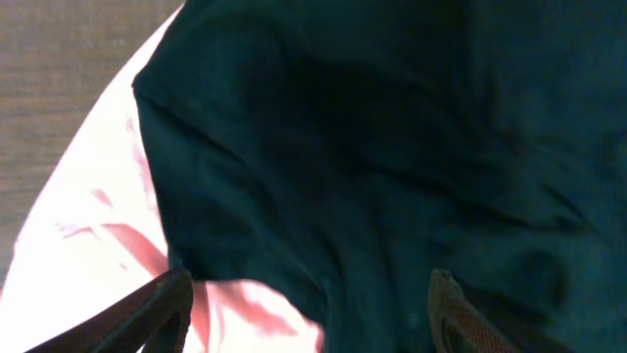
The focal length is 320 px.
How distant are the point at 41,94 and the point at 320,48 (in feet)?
0.47

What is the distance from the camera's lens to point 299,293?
16.3 centimetres

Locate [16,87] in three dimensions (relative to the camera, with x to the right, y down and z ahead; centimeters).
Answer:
(-14.6, -4.3, 15.7)

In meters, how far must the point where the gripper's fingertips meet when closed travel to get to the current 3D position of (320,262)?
0.07

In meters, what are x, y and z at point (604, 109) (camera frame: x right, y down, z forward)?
(0.165, -0.037, 0.177)

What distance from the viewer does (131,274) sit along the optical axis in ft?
0.53

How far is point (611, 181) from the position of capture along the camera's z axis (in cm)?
17.7

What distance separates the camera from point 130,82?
0.525 ft

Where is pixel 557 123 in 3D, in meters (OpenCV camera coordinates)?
(0.137, -0.029, 0.175)

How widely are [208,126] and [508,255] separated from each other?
0.17 meters

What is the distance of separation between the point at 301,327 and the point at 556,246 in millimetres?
145

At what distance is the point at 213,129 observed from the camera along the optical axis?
160 mm

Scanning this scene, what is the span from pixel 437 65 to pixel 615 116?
108 mm

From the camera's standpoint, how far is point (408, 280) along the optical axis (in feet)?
0.54

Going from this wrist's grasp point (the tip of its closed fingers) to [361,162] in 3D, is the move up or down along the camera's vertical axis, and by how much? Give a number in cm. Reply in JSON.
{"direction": "up", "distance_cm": 4.2}

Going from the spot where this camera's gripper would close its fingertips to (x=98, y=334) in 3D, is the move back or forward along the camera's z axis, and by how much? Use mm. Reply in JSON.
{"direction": "back", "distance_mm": 38}

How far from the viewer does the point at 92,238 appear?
0.521ft

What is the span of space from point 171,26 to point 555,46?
0.21 m

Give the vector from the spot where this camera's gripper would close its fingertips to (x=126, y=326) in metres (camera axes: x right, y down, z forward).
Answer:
(-0.036, -0.005, -0.033)

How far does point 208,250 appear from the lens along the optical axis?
0.16 m

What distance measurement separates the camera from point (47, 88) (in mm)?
158

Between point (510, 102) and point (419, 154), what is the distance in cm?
5.8
